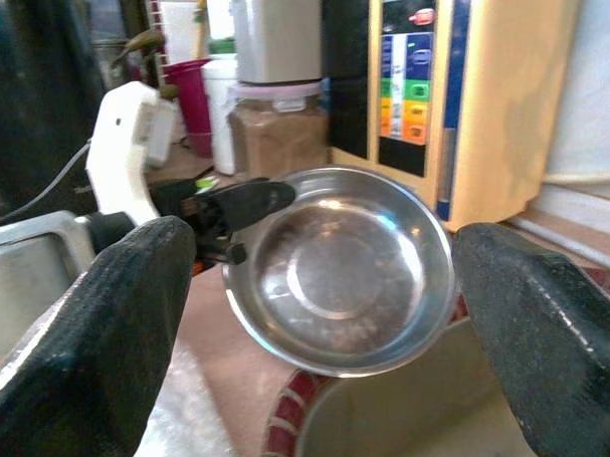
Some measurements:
Next: depth of pixel <413, 153> minus depth of pixel <483, 347>. Answer in a sentence.
Pixel <413, 153> sits deeper in the scene than pixel <483, 347>, by 30.9 cm.

Pixel <443, 102> — depth? Answer in a sentence.
In this image, the depth of pixel <443, 102> is roughly 35.2 cm.

Which is the more faraway one, pixel <509, 57> or pixel <0, 265>? Answer in a sentence.
Comparing how far pixel <509, 57> and pixel <0, 265> are from the camera, the farther is pixel <509, 57>.

I want to know how far pixel <287, 290> is from the camera. Answer in a sentence.
From the lens, pixel <287, 290> is about 29.6 cm away.

Find out if pixel <420, 108> is farther than 50 cm from the camera
Nope

